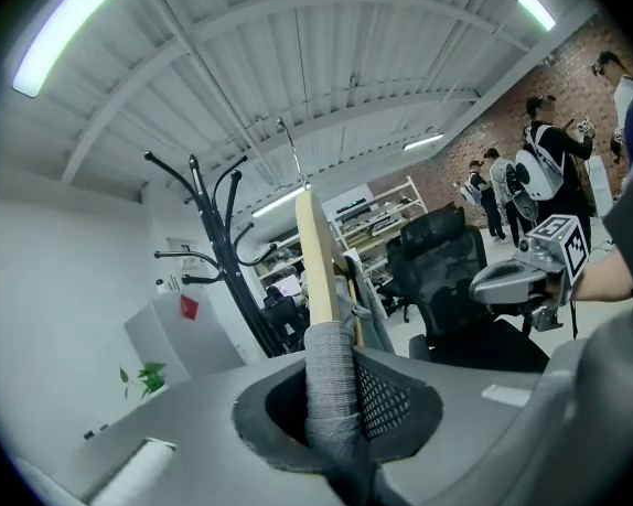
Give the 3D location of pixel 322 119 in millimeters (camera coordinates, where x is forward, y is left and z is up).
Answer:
(1758, -57, 1670)

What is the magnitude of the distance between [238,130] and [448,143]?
15.236 feet

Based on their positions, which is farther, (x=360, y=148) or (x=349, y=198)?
(x=349, y=198)

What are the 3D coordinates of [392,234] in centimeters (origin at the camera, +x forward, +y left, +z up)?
(311.1, -150.0, 37.9)

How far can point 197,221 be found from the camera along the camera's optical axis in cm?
205.4

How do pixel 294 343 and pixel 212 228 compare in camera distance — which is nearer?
pixel 212 228

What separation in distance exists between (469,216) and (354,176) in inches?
129.88

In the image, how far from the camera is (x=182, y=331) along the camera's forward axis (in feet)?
2.724

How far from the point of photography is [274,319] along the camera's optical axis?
213.1 cm

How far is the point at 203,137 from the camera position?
1324 millimetres

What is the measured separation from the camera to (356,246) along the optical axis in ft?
10.509

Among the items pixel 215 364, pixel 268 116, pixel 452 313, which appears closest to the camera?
pixel 452 313

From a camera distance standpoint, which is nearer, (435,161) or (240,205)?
(240,205)

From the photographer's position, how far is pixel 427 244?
74.5 centimetres

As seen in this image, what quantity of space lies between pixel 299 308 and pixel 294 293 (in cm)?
55.4

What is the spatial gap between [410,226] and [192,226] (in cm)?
238.5

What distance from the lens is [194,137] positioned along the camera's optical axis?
1.262 meters

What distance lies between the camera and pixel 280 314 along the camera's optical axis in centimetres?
215.5

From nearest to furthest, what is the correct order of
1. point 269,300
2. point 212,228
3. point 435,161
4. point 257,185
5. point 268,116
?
point 212,228
point 268,116
point 269,300
point 257,185
point 435,161

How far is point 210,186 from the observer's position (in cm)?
188.4

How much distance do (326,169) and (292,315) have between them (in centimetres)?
287.7

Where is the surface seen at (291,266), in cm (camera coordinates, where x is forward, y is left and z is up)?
(340.8, 51.3, -27.3)

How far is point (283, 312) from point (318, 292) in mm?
2272
